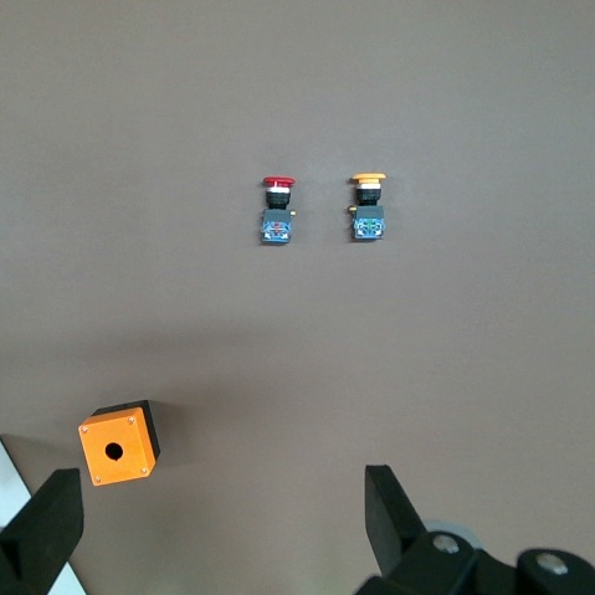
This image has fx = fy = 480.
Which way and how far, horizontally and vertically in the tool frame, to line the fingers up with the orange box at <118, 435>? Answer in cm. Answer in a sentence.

The sideways and vertical offset from the gripper's axis to the orange box at <118, 435> is 14.8 cm left and 14.8 cm down.

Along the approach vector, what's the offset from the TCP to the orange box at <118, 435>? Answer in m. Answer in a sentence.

The along-axis distance from the fingertips to the orange box at <118, 435> works out to 0.395 m.

